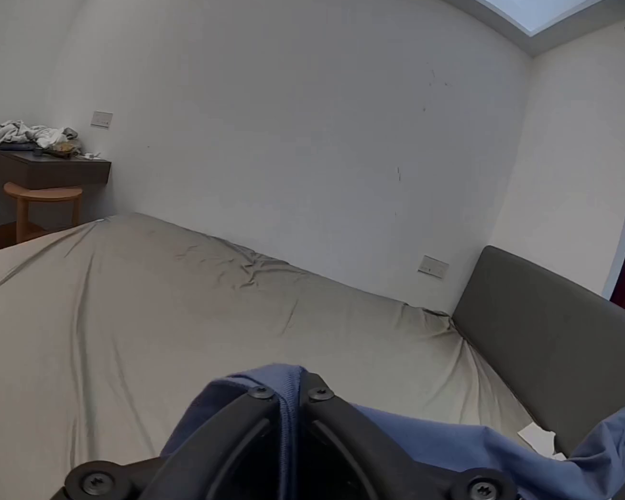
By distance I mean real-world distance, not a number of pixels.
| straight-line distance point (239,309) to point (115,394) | 49.8 centimeters |
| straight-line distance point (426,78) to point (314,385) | 160.9 centimeters |
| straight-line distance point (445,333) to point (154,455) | 133.0 centimeters |
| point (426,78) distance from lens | 120.8 centimeters |
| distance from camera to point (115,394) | 36.3 centimeters |
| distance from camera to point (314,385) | 9.5 centimeters |
